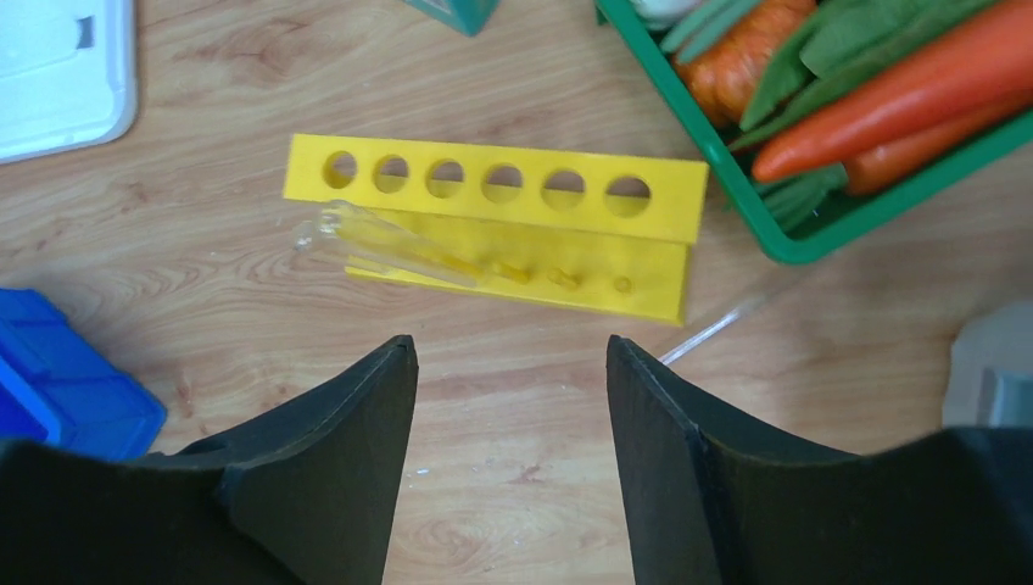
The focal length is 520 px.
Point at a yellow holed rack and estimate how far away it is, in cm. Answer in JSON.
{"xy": [553, 256], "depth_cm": 33.6}
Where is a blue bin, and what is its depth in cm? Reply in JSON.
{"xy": [77, 407], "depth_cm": 35.8}
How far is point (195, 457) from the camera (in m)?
0.066
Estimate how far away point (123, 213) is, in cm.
44.4
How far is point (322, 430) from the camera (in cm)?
8.2
